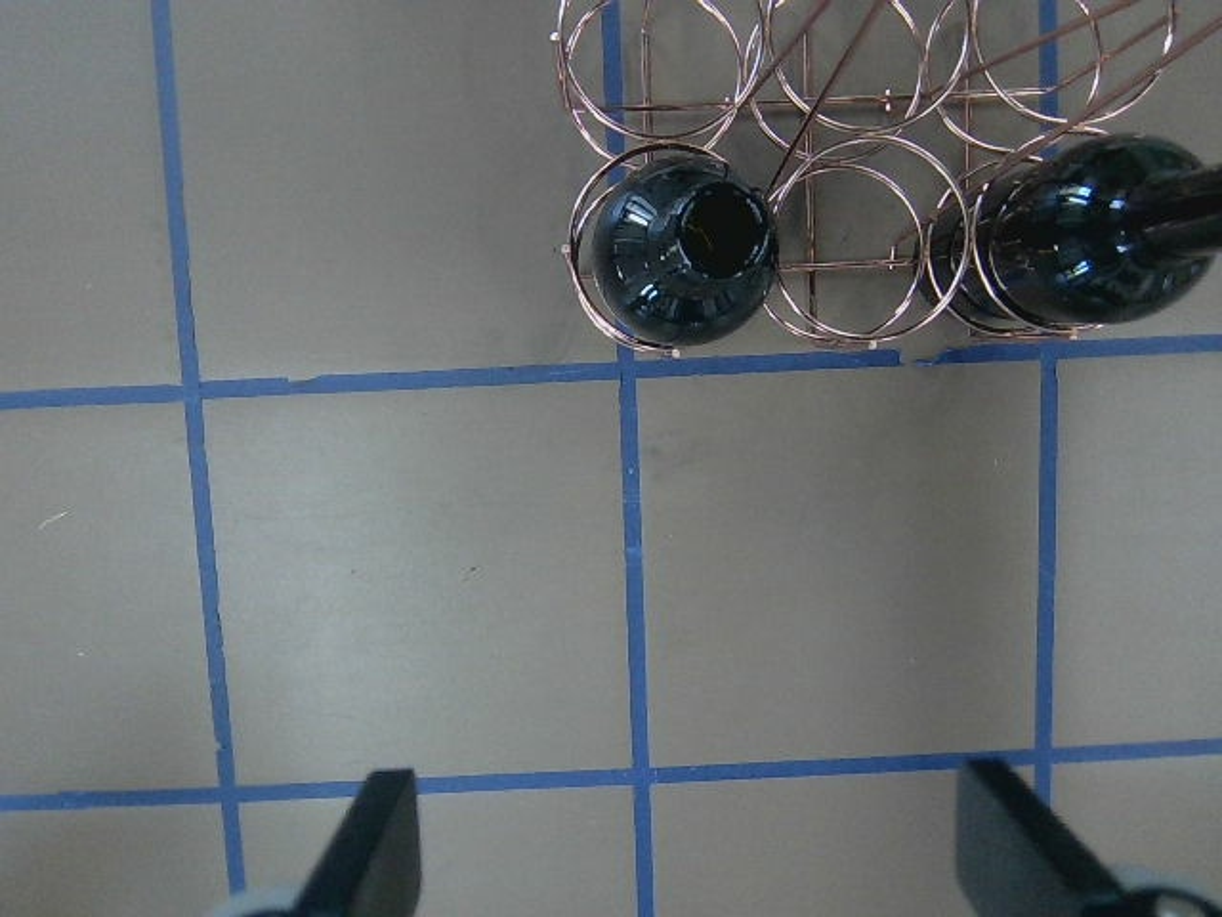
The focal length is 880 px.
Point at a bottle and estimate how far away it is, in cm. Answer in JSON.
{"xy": [684, 237], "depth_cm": 23.7}
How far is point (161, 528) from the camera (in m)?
0.50
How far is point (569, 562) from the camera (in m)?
0.51
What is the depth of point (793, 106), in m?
0.48
